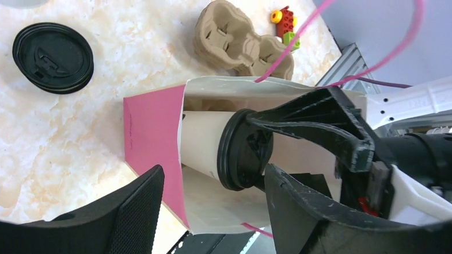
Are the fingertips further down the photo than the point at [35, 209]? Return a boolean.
false
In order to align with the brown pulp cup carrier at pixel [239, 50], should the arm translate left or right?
right
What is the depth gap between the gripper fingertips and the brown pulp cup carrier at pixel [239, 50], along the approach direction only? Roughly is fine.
about 33 centimeters
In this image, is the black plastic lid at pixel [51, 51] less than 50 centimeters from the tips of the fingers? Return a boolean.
true
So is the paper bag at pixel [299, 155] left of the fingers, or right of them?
right
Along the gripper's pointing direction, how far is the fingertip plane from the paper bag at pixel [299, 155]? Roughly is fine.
about 10 centimeters
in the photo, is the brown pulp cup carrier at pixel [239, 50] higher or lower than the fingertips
higher
